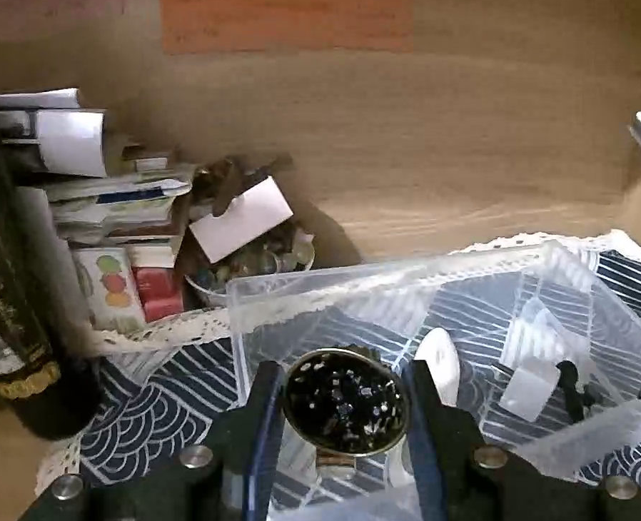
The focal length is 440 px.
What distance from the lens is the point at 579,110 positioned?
1.287ft

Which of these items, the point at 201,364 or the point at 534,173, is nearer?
the point at 201,364

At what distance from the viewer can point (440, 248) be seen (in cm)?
45.7

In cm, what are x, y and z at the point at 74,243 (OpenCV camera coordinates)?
(-15.6, -1.1, 24.6)

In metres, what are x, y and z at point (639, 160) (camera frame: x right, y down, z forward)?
(0.387, -0.123, 0.422)

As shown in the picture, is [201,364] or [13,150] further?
[201,364]

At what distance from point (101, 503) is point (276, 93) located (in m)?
0.328

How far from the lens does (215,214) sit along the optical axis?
0.288 metres

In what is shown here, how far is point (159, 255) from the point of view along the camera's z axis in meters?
0.280

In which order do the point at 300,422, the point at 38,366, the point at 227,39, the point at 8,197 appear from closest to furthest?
the point at 300,422
the point at 8,197
the point at 38,366
the point at 227,39

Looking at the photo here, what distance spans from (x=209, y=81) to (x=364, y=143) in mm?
145

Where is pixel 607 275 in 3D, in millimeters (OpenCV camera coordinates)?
(296, 16, 385)

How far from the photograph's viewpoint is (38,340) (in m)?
0.211

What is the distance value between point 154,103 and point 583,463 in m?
0.406

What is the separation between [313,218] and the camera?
409mm

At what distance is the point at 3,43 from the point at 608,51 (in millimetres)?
578

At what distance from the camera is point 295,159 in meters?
0.375

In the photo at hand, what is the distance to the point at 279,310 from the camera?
318 millimetres

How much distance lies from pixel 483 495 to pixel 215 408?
224 mm

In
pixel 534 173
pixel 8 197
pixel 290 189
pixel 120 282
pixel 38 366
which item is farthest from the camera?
pixel 534 173

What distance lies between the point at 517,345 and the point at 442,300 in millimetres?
76

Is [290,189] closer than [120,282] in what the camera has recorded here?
No

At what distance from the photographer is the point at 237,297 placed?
0.263m
